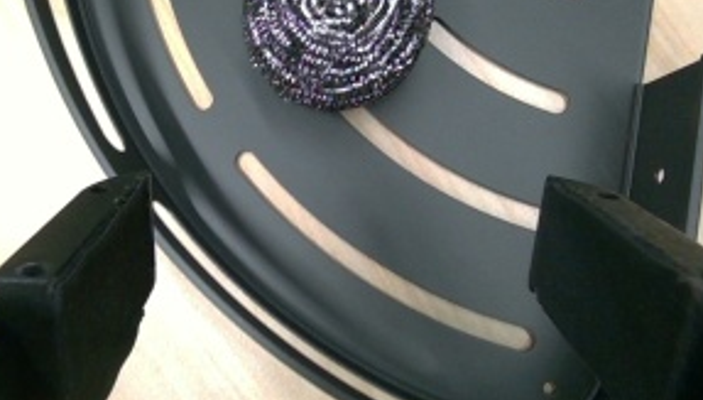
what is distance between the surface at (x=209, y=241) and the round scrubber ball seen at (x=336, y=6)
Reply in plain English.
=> Roughly 91 mm in a straight line.
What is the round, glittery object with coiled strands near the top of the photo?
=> A scouring pad
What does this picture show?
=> A shiny purple and silver scourer sits on a dark, curved, slotted surface, with two black gripper fingers reaching in from the sides.
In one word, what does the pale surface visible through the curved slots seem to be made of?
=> Wood
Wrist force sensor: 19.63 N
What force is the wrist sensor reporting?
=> 19.63 N
